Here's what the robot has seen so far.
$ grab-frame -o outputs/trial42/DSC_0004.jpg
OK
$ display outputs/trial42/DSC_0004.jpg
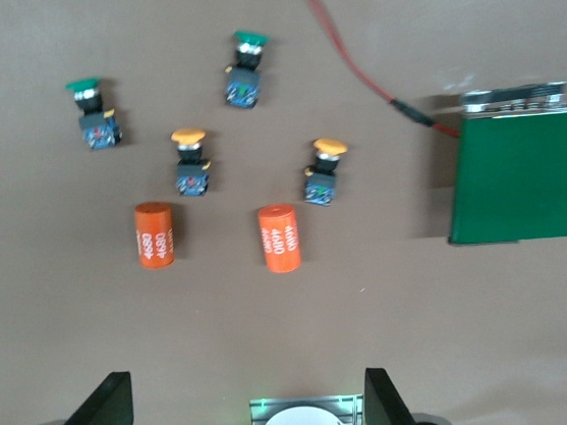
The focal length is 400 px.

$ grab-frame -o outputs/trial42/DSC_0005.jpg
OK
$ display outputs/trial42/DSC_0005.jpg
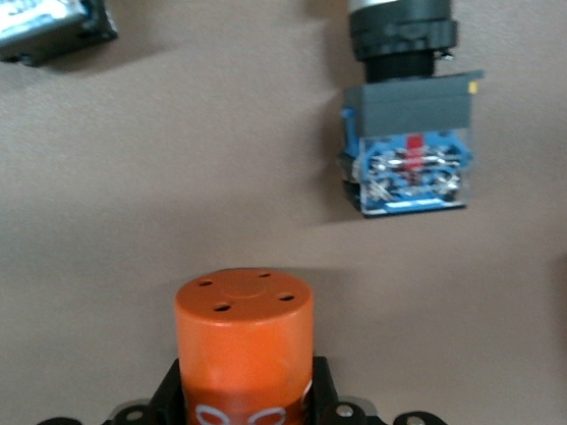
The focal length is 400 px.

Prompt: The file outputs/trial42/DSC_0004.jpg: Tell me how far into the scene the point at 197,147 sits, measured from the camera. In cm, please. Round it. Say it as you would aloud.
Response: Forty-eight centimetres.

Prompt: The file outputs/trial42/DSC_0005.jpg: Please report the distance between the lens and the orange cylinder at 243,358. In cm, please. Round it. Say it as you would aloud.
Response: Eleven centimetres.

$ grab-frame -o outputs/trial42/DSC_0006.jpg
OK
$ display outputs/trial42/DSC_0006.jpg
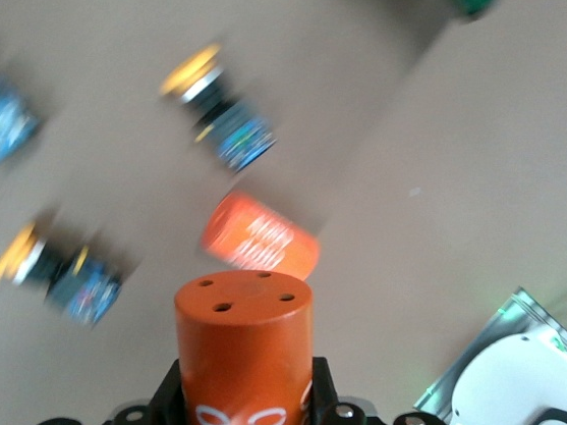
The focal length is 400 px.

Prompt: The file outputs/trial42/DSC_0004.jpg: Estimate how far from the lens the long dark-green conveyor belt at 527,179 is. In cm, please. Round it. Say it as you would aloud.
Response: Forty-five centimetres.

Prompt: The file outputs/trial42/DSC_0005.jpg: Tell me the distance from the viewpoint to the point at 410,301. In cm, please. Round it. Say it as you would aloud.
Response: Sixteen centimetres.

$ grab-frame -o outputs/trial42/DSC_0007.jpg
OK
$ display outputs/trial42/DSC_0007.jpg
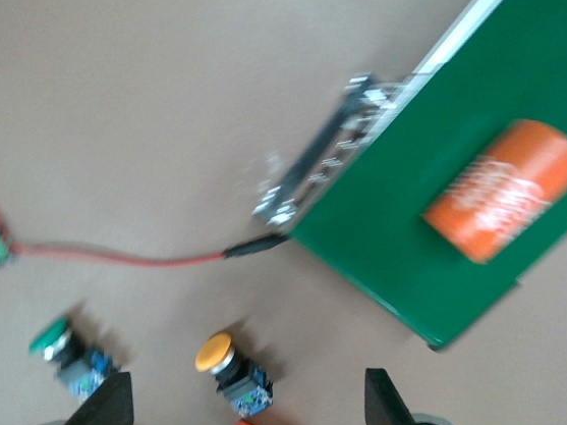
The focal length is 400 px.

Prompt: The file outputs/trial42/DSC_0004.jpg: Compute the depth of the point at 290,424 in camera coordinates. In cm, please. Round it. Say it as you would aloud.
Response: Sixty-four centimetres.

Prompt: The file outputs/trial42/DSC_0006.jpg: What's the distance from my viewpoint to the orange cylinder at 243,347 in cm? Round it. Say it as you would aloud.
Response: Eleven centimetres.

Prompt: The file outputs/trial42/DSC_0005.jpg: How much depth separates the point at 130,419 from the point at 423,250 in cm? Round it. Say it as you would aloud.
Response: Four centimetres.

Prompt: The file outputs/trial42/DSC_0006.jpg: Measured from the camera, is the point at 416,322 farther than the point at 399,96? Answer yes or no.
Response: Yes.

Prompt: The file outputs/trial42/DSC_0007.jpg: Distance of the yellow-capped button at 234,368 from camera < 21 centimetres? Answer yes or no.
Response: No.

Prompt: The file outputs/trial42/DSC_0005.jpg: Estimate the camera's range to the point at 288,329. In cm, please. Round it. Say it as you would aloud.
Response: Eleven centimetres.

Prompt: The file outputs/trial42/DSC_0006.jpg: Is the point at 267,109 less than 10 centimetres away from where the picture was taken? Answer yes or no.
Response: No.

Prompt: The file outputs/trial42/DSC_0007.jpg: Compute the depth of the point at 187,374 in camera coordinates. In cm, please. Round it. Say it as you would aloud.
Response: Thirty-eight centimetres.

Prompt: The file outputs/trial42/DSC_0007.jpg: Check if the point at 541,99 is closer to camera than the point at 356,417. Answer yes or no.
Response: Yes.

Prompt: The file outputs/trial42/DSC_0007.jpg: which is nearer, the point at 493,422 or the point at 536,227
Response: The point at 536,227.

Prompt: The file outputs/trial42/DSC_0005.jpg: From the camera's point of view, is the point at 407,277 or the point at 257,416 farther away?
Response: The point at 407,277.

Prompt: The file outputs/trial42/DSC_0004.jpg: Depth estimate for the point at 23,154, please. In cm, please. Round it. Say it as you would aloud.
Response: Fifty centimetres.

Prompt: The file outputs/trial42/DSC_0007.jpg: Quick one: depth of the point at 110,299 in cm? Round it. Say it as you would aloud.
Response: Thirty-six centimetres.

